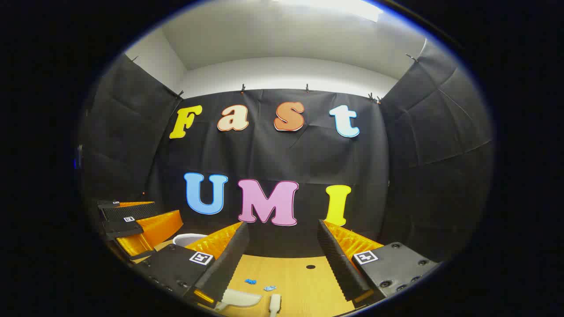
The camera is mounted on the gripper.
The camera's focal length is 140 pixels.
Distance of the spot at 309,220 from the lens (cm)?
74.2 cm from the camera.
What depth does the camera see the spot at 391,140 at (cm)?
Around 79.6 cm.
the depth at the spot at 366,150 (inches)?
I'd say 33.7 in.
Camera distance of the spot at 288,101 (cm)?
The spot at 288,101 sits about 109.0 cm away.
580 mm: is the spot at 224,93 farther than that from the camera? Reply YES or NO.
YES
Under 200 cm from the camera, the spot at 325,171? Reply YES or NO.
YES
